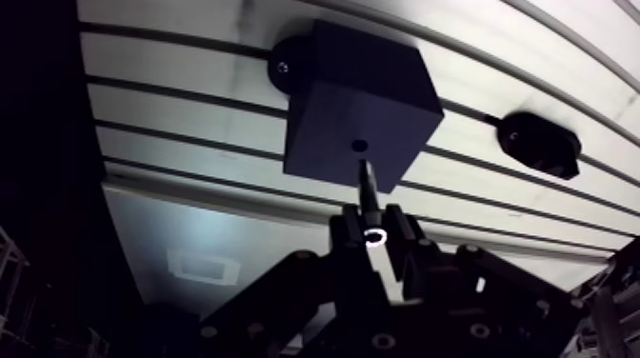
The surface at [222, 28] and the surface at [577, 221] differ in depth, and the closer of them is the surface at [222, 28].
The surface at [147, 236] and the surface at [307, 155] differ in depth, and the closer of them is the surface at [307, 155].
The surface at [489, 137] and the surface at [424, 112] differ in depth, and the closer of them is the surface at [424, 112].
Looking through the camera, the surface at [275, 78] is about 24.0 cm away.
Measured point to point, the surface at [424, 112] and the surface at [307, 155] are 7.2 cm apart.
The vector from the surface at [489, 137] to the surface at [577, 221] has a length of 26.1 cm.
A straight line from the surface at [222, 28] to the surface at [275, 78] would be 5.0 cm long.
